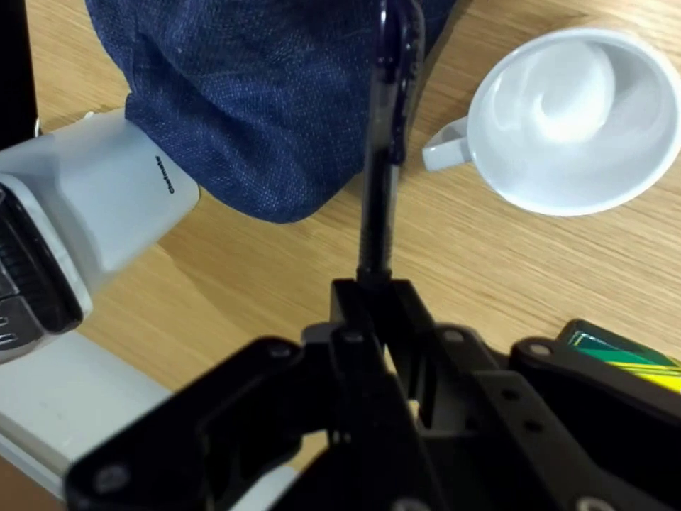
[INFO] the mug-the dark pen closer to camera: dark pen
[INFO] width (the mug) (centimetres): 9.4
